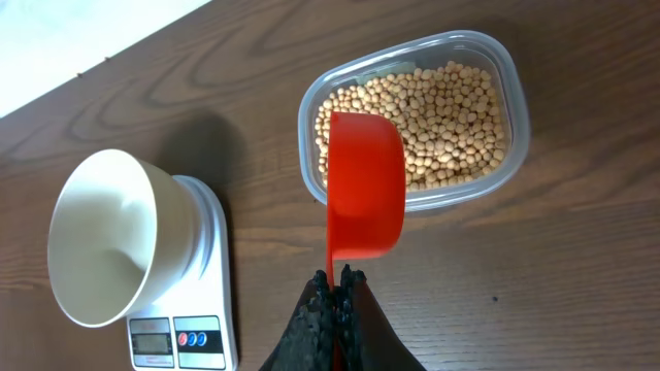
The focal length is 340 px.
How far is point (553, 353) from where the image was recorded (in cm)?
23.8

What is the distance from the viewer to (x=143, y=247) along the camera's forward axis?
38.6 cm

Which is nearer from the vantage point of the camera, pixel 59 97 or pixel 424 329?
pixel 424 329

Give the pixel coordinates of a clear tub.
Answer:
[517,98]

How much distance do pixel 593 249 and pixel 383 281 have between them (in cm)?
15.8

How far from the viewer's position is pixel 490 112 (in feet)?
0.765

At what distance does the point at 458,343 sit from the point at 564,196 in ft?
0.460

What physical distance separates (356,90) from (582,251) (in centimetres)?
20.7

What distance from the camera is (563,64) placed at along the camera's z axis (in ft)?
0.866

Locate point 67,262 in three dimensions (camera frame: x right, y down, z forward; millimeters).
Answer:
(-277, 84, 354)

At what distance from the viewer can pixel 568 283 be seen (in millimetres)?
240

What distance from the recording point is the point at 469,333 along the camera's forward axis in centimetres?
26.2

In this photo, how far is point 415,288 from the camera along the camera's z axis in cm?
28.5

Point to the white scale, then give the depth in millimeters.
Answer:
(210, 223), 360 millimeters

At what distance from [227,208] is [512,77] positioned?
305 mm

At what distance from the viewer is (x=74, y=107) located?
1.843 ft

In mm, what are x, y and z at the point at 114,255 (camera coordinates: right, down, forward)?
(-245, 83, 384)

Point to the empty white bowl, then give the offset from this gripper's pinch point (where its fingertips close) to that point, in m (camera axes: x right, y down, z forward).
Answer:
(98,237), offset (-0.262, 0.027, 0.286)

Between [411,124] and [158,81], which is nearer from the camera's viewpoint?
[411,124]

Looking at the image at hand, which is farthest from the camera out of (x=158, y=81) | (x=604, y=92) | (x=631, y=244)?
(x=158, y=81)

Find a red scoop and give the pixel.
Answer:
(363, 186)
